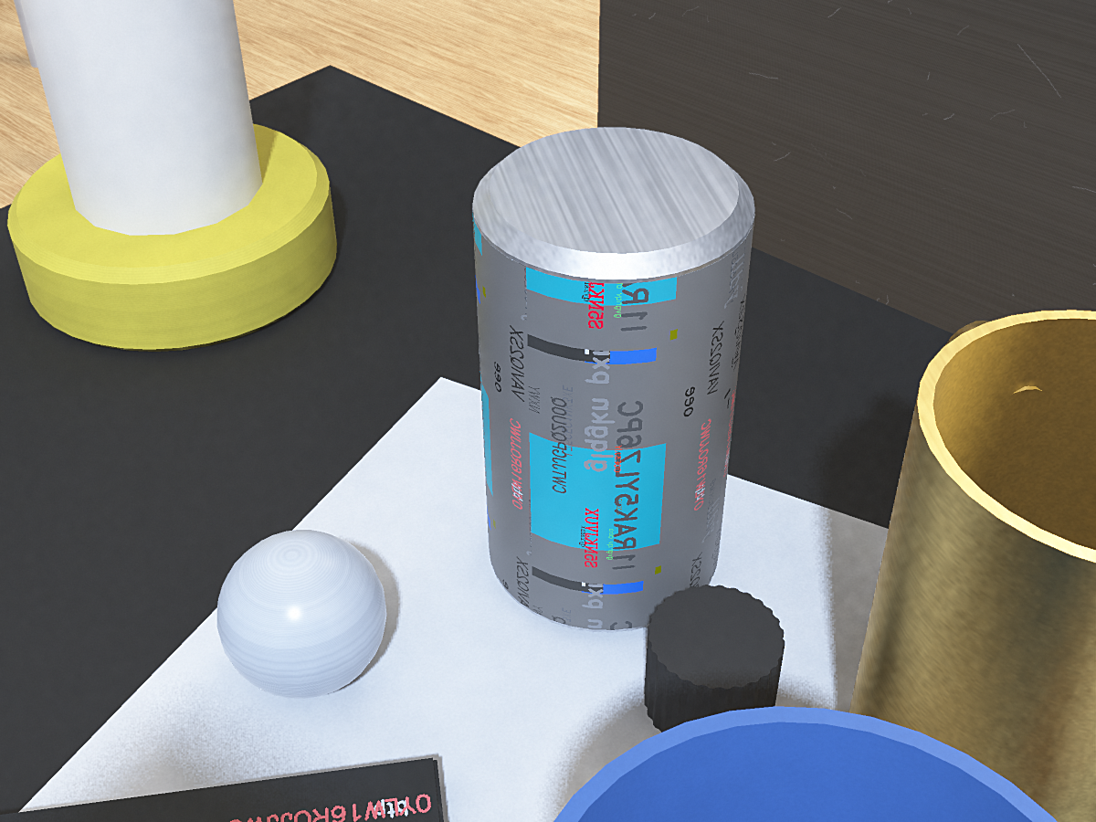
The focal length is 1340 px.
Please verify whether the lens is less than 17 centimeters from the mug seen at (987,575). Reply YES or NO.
NO
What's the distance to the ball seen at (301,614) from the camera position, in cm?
32.4 centimeters
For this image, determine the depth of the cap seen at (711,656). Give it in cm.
32.7 centimeters
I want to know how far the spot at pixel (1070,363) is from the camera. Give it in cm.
29.1 centimeters
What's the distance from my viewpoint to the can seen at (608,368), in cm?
30.5 centimeters
